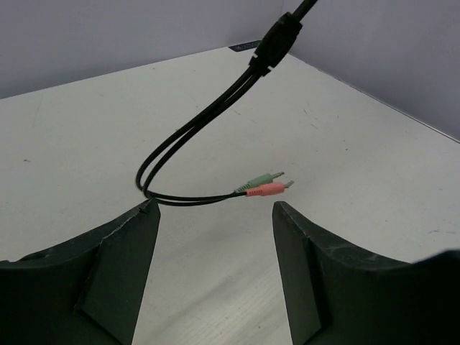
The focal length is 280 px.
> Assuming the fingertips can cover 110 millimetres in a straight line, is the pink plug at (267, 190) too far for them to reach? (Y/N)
Y
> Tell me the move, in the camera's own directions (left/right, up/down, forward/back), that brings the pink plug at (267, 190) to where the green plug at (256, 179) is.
Left by 13 millimetres, up by 14 millimetres and forward by 13 millimetres
